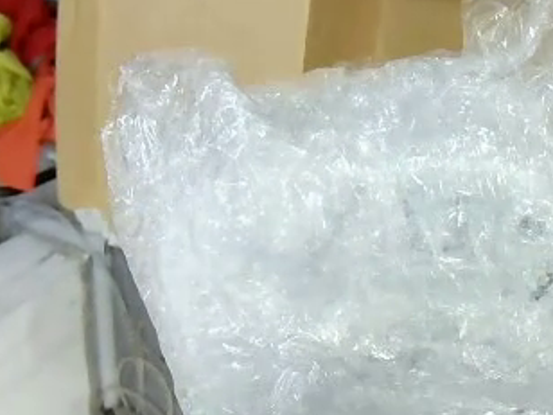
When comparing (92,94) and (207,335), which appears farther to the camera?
(92,94)

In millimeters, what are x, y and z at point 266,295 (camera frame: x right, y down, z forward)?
(-2, 14, 103)

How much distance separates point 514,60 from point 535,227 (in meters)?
0.02

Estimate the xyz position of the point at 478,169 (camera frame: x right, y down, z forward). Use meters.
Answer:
(0.028, -0.005, 0.087)

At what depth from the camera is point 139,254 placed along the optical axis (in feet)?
0.35

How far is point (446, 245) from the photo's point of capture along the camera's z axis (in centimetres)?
9.2

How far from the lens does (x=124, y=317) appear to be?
1734 mm

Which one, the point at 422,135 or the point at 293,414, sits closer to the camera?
the point at 422,135

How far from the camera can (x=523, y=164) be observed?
0.281ft

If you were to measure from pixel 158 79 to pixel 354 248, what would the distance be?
0.04 m

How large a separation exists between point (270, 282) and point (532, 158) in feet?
0.14

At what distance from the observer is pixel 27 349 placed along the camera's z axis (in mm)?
1524

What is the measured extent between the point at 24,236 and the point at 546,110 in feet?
6.13

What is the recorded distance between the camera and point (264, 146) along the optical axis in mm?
96

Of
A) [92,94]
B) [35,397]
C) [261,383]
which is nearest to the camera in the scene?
[261,383]

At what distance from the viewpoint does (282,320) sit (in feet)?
0.34

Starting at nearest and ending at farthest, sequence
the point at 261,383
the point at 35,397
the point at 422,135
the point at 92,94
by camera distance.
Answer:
1. the point at 422,135
2. the point at 261,383
3. the point at 92,94
4. the point at 35,397

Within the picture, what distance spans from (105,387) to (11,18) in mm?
1059

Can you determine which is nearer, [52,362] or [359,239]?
[359,239]

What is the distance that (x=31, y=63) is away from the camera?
131.8 centimetres

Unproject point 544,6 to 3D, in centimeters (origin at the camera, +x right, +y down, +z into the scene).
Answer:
(3.9, -3.0, 8.8)

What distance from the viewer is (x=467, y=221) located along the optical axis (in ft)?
0.29
